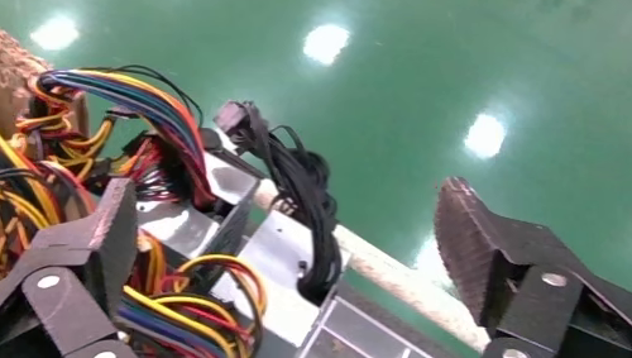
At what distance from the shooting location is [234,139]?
0.38 m

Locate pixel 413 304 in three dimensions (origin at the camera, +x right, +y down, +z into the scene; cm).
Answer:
(8.3, 10.9, 49.3)

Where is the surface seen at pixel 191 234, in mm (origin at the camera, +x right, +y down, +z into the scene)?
(-80, 36, 348)

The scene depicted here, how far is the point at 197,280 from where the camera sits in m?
0.32

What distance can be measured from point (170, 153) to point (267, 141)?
0.213 ft

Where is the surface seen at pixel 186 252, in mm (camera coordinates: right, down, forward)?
(-81, 46, 338)

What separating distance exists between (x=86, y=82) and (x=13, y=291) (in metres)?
0.20

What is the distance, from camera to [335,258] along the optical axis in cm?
35.6

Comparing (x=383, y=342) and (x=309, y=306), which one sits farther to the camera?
(x=383, y=342)

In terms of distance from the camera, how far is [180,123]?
1.026 feet

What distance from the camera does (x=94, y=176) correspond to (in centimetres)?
32.3

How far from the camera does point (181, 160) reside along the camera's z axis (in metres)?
0.34

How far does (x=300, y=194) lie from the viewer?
355 mm

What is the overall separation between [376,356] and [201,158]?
0.812 ft

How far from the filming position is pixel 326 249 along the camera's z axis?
35.0 cm

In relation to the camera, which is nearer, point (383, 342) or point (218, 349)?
point (218, 349)

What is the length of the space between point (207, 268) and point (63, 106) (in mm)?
125

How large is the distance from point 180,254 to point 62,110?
112 mm

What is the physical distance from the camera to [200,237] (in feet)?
1.14

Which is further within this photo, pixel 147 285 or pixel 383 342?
pixel 383 342

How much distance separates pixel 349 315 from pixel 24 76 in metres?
0.33
